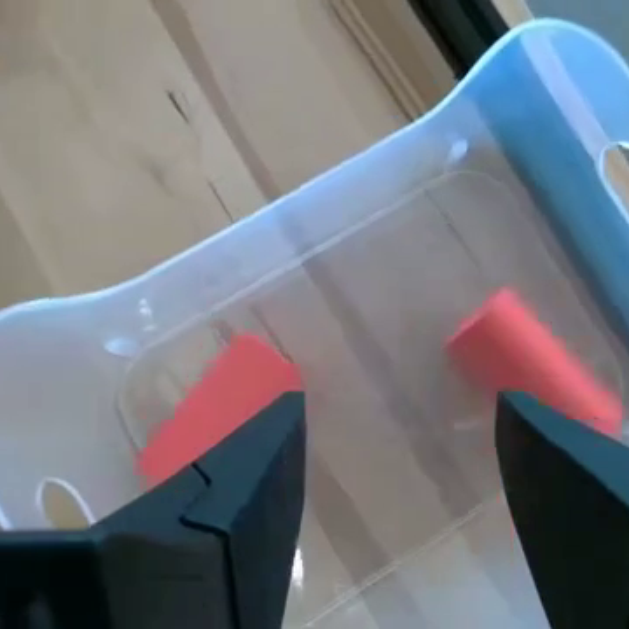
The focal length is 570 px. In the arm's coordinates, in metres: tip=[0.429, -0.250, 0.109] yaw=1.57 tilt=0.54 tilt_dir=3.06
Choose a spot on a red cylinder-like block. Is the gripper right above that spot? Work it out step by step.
Red cylinder-like block: pixel (507, 350)
Where the gripper would land: (363, 415)
Offset right in the picture ≈ 0.055 m
Offset up in the picture ≈ 0.025 m
Picture right, in the arm's axes = (cos(yaw), sin(yaw)) = (cos(1.57), sin(1.57)) = (0.001, 1.000)
Picture up, in the arm's axes = (-sin(yaw), cos(yaw)) = (-1.000, 0.001)
Move = offset right × picture right + offset up × picture up = 0.055 × (0.001, 1.000) + 0.025 × (-1.000, 0.001) = (-0.025, 0.055) m
New position = tip + move = (0.429, -0.250) + (-0.025, 0.055) = (0.404, -0.195) m
Length of the move = √((-0.025)² + 0.055²) = 0.060 m
Lined up (within 0.02 m)? 0.060 ≥ 0.02, so no
